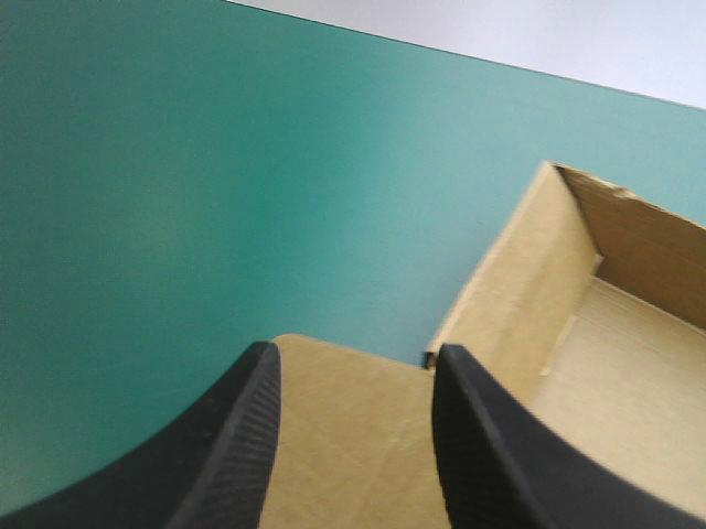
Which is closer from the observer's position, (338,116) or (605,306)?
(605,306)

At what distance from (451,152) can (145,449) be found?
486 mm

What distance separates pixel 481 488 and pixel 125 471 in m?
0.05

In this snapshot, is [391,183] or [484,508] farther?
[391,183]

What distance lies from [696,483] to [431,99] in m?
0.40

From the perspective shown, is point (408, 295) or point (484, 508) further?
point (408, 295)

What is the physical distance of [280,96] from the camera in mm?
579

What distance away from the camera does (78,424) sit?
0.40m

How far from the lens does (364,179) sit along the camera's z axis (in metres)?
0.52

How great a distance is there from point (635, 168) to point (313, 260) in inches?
12.46

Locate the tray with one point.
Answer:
(519, 277)

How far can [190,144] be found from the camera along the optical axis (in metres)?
0.55

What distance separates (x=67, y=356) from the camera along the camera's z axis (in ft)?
1.41

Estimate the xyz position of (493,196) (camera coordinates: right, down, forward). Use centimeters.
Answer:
(13.1, -3.9, 50.3)

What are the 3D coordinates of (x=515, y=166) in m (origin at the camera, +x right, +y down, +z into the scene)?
(0.156, -0.069, 0.521)

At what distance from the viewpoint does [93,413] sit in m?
0.41

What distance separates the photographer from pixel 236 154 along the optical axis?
538mm

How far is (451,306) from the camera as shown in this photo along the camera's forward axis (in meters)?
0.45

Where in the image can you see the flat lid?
(351,442)
